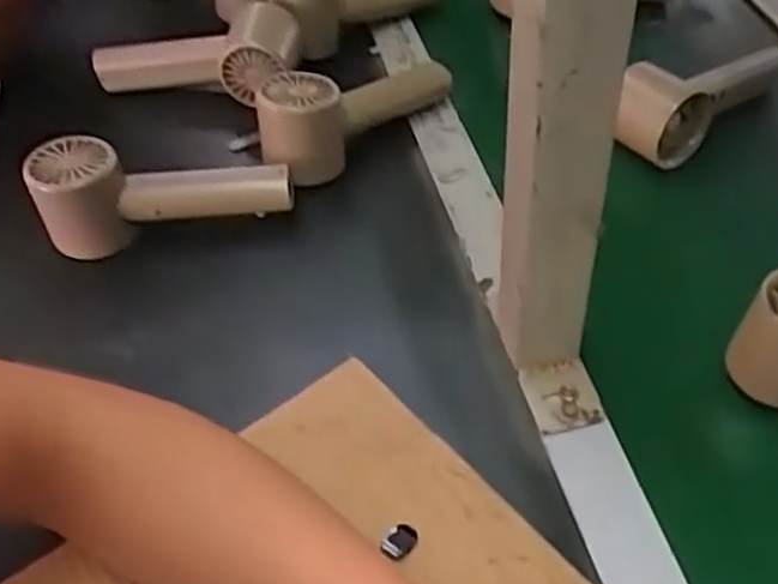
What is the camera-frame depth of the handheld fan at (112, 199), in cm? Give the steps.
Opposite edges: (44, 227), (285, 165)
Real size parallel to the image plane ≈ 16.7 cm
Size in pixels = √((285 − 44)² + (227 − 165)²) = 249 px
Focal length ≈ 840 px
Distance from the camera = focal length × real size ÷ size in pixels = 840 × 16.7 ÷ 249 = 56.3 cm
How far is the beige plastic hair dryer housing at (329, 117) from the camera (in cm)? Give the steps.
Opposite edges: (254, 98), (452, 85)
Real size parallel to the image plane ≈ 14.2 cm
Size in pixels = √((452 − 254)² + (98 − 85)²) = 198 px
Distance from the camera = focal length × real size ÷ size in pixels = 840 × 14.2 ÷ 198 = 60.2 cm
